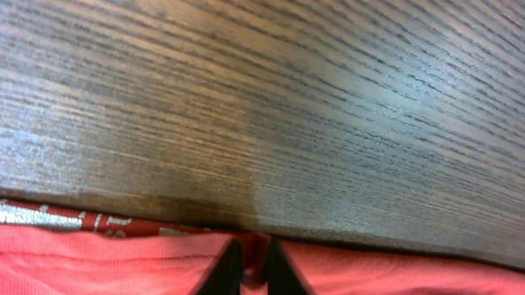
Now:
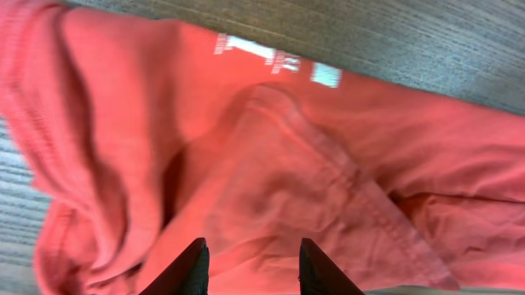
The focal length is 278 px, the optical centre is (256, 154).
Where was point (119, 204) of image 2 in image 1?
out of view
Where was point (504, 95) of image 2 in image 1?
[502, 251]
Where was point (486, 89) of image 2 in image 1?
[486, 247]
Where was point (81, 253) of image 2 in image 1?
out of view
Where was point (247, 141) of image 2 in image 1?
out of view
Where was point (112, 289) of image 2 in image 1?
out of view
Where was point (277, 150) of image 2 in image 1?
out of view
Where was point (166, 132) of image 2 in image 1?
out of view
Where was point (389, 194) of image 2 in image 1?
out of view
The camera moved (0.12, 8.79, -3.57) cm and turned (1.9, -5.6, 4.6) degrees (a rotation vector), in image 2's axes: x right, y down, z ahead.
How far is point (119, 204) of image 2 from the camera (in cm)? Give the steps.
In image 1: out of view, so can't triangulate
Depth by eye: about 14.1 cm
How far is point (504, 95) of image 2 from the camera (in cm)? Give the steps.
In image 1: (502, 251)
Lens distortion: small
Corrected for the turn = (502, 251) rotated by (-1.9, 5.6, -4.6) degrees = (567, 248)
Parallax in y = 248 - 95 = 153 px
Pixels from centre = 248 - 154 = 94 px
Depth = (focal length * move down - pixels from centre * move ahead) / parallax = (278 * 8.79 - 94 * (-3.57)) / 153 = (2443.62 - (-335.58)) / 153 = 2779.2 / 153 = 18.2 cm
